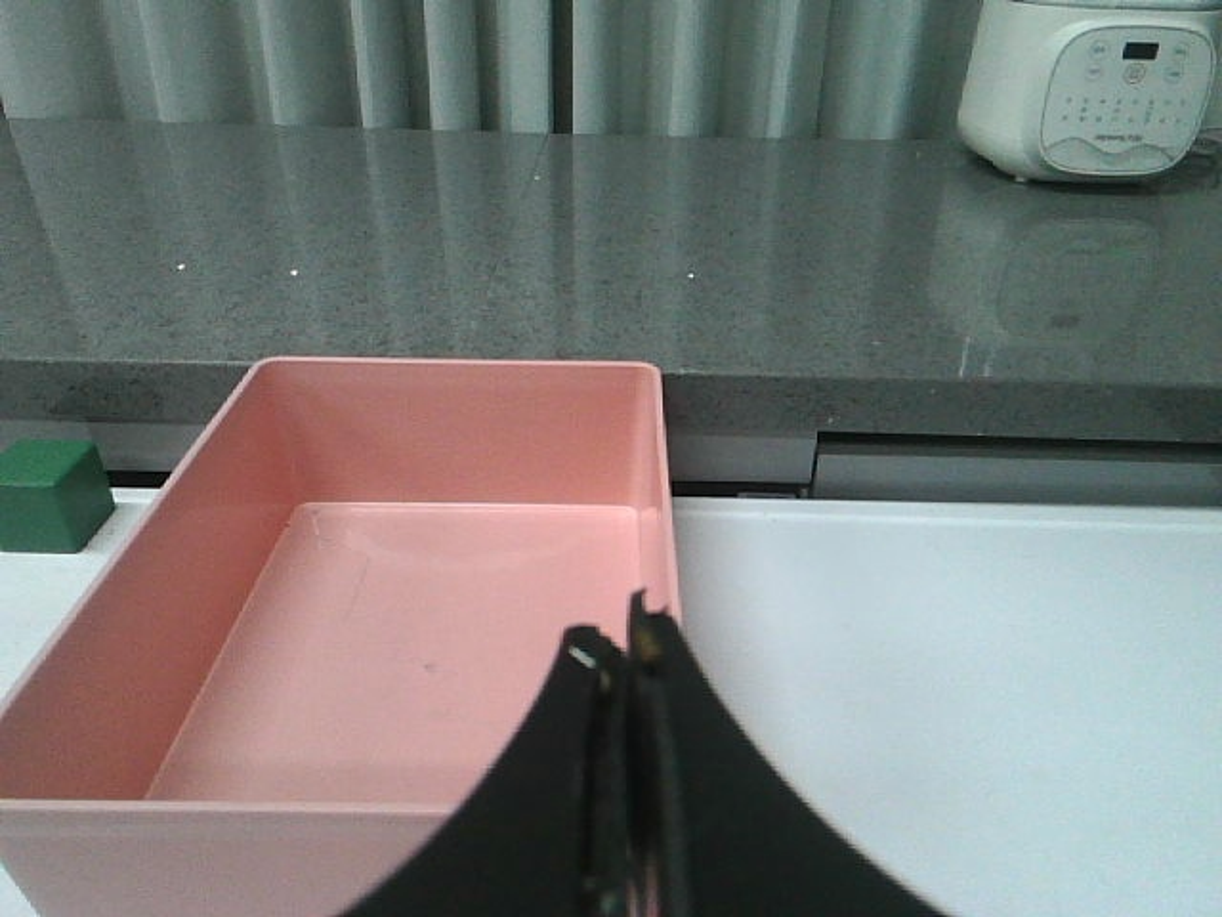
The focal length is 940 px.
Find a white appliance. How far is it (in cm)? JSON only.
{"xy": [1083, 90], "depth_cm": 87.6}
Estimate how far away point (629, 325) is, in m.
0.64
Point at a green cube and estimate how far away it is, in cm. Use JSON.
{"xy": [58, 501], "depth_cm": 54.6}
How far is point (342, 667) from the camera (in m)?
0.48
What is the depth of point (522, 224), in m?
0.83
